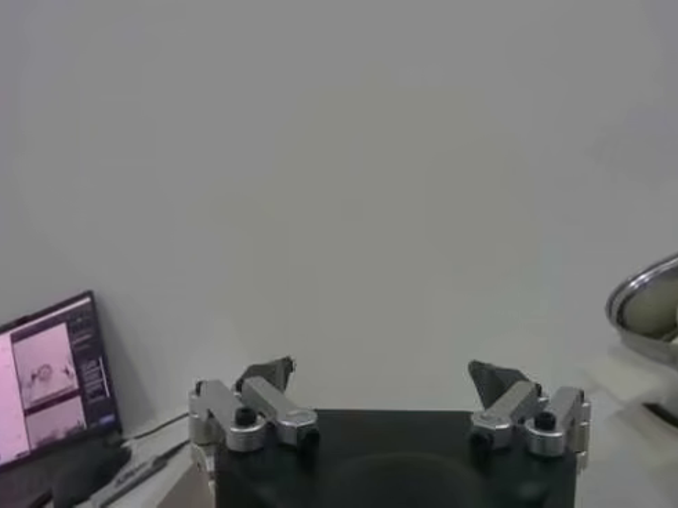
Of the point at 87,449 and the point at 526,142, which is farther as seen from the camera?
the point at 87,449

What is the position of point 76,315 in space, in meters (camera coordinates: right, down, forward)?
(-0.480, 0.113, 0.857)

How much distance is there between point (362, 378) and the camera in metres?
0.77

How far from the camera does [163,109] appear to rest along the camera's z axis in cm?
79.6

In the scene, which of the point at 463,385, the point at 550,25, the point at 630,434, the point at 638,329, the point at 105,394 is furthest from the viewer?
the point at 105,394

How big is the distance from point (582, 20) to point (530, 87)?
0.11m

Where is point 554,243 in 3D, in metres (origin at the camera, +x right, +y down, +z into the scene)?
(0.330, -0.016, 0.675)

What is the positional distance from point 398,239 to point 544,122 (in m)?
0.28

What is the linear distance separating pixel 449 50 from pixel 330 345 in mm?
506

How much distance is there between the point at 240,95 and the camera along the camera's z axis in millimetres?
762

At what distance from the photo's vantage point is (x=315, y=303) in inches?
30.36

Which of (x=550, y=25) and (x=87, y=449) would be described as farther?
(x=87, y=449)

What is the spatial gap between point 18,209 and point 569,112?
3.207 feet

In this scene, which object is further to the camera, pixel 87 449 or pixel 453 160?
pixel 87 449

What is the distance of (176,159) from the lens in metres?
0.80

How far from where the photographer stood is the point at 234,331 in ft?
2.66

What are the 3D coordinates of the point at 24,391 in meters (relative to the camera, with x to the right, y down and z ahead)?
(-0.576, 0.252, 0.860)

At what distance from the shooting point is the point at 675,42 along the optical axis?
59.2cm

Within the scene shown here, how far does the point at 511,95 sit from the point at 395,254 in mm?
298

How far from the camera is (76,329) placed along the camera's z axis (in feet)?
2.80

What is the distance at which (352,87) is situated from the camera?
71.8cm

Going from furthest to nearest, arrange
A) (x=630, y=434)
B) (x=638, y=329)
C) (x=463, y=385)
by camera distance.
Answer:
(x=463, y=385) → (x=638, y=329) → (x=630, y=434)

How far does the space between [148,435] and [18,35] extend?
2.420ft
